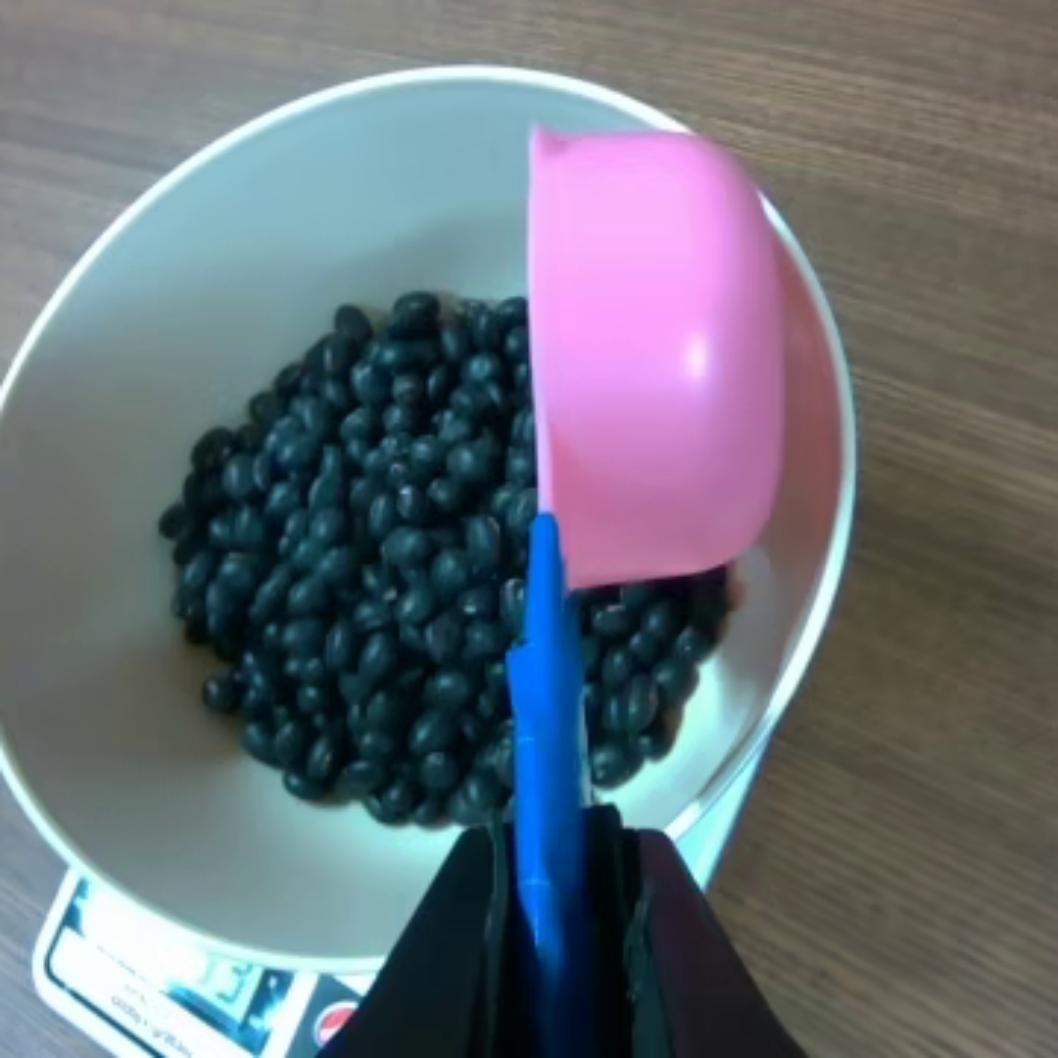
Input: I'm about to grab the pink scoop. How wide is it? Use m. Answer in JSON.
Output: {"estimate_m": 0.033}
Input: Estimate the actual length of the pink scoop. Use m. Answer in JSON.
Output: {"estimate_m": 0.063}
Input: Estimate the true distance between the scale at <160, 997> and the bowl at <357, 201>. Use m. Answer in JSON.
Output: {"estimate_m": 0.199}
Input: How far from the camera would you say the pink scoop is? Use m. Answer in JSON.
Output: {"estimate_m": 0.125}
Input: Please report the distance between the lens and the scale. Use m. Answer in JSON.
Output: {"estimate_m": 0.235}
